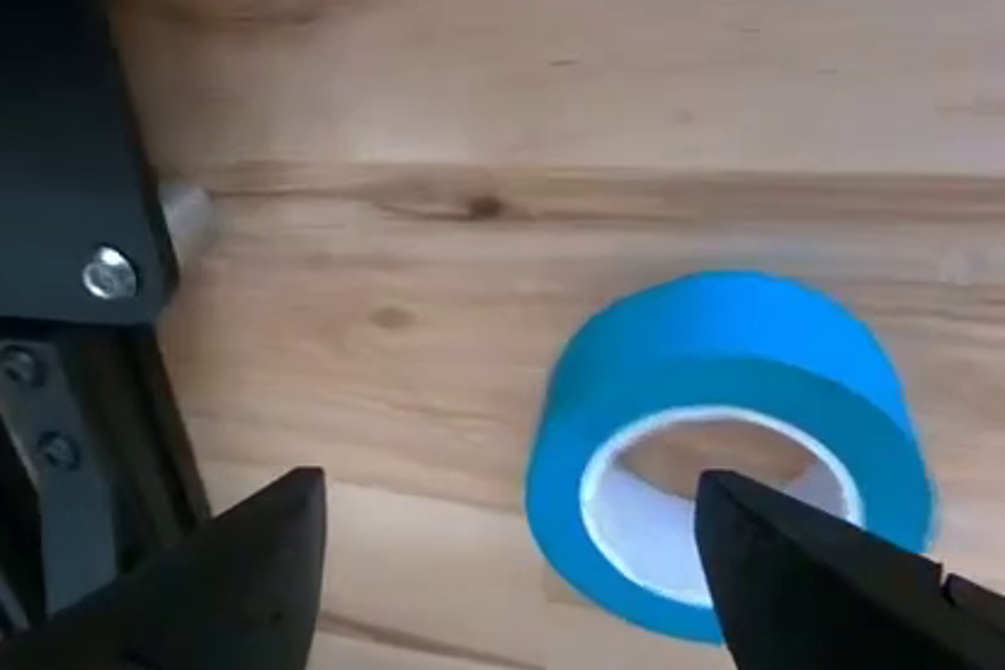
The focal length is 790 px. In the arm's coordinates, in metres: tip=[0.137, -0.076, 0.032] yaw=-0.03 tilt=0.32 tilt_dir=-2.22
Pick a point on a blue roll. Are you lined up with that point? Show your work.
Blue roll: at (729, 345)
Spot straight below the gripper: (525, 406)
Error right in the picture ≈ 0.029 m
Error up in the picture ≈ 0.017 m
Picture right, in the arm's axes = (cos(yaw), sin(yaw)) = (cos(-0.03), sin(-0.03)) = (1.000, -0.030)
Picture up, in the arm's axes = (-sin(yaw), cos(yaw)) = (0.030, 1.000)
Move = error right · picture right + error up · picture up = 0.029 · (1.000, -0.030) + 0.017 · (0.030, 1.000) = (0.030, 0.016) m
New position = tip + move = (0.137, -0.076) + (0.030, 0.016) = (0.167, -0.060) m
Length of the move = √(0.030² + 0.016²) = 0.034 m
Lined up (within 0.02 m)? 0.034 ≥ 0.02, so no
